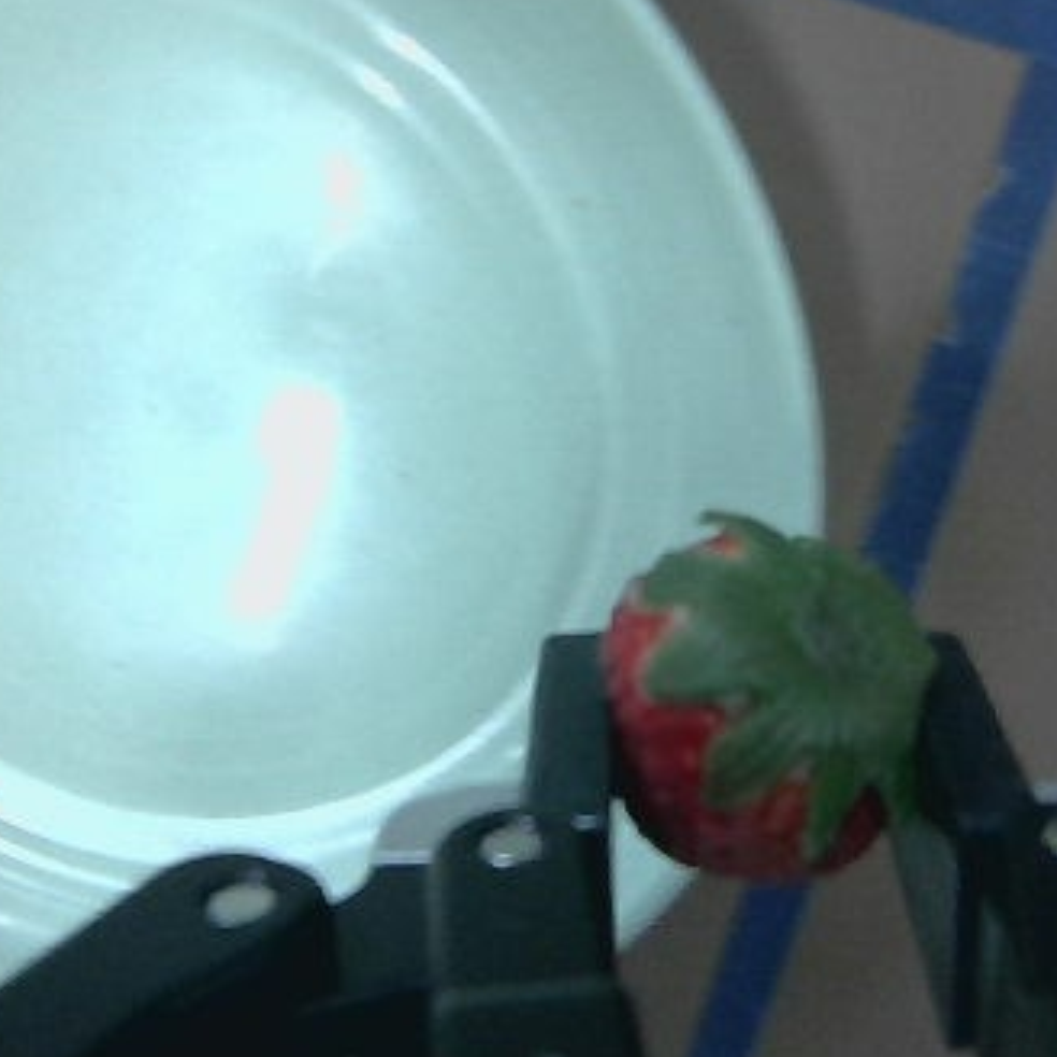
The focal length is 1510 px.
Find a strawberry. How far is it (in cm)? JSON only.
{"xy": [768, 665], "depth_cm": 12.8}
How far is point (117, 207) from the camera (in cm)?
21.6
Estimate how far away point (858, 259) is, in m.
0.211
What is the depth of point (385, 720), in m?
0.228
